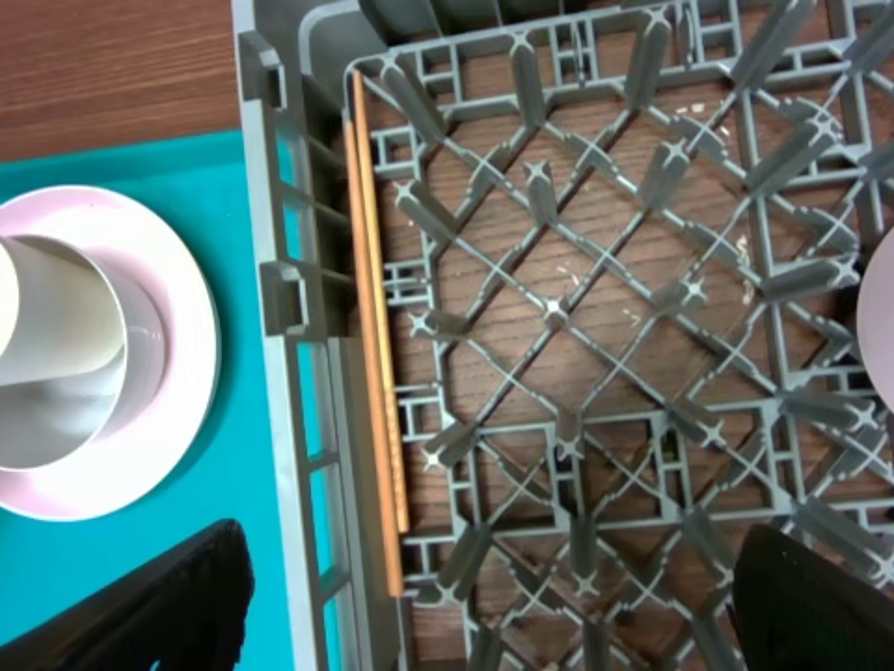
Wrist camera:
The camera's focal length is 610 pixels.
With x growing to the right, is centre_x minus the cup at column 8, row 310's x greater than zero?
Yes
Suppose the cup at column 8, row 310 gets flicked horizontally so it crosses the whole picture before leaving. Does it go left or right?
Right
